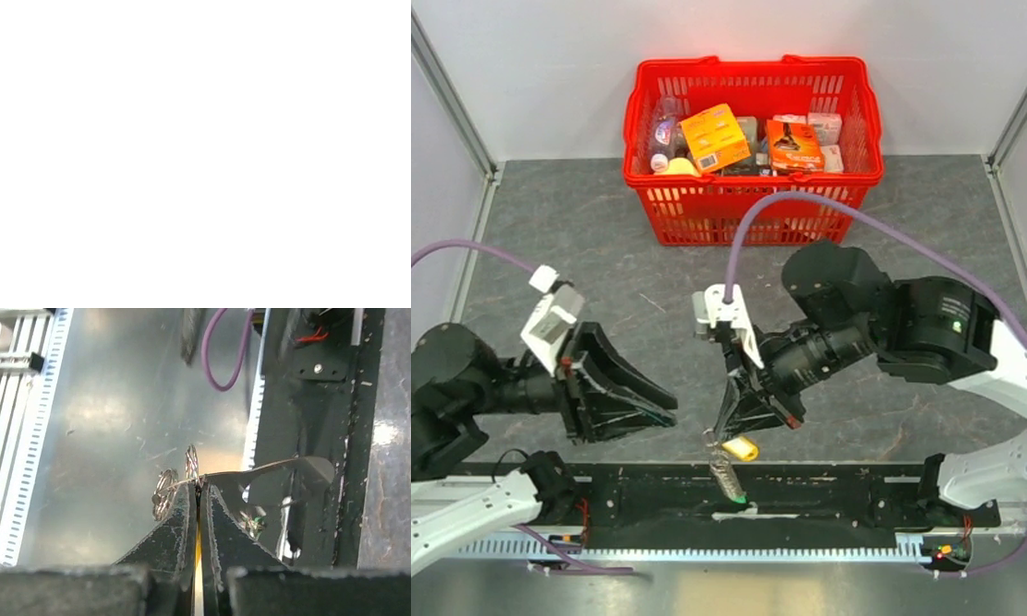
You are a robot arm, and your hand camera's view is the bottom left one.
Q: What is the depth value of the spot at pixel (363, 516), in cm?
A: around 47.2 centimeters
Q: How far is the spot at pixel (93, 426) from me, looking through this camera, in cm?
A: around 61.8 centimeters
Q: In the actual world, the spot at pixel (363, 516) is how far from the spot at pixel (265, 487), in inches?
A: around 4.8 inches
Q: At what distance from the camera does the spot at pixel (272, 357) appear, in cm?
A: around 11.4 centimeters
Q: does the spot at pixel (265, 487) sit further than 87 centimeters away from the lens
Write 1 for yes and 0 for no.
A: 0
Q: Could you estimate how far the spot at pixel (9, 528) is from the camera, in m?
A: around 0.645 meters
